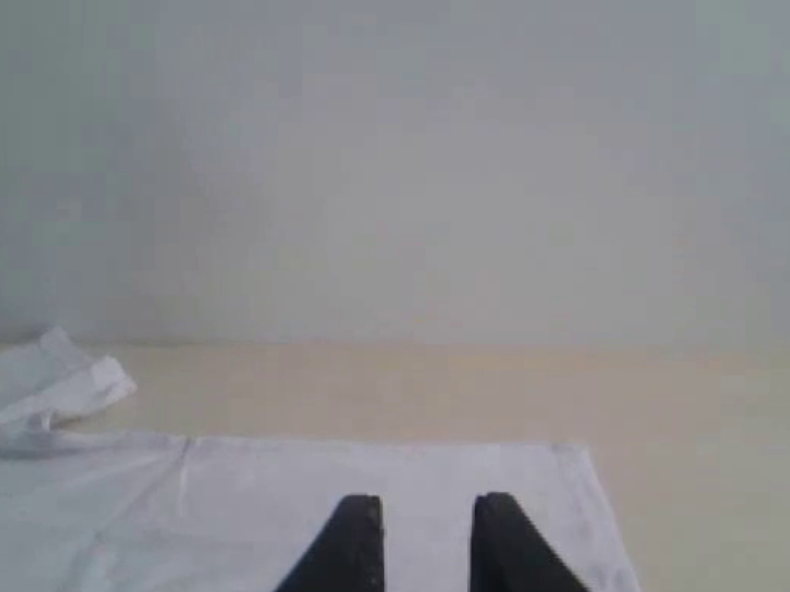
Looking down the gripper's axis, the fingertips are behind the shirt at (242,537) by 286 mm.
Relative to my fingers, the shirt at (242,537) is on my left.
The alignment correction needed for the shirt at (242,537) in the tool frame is 107 mm to the left and 196 mm down.
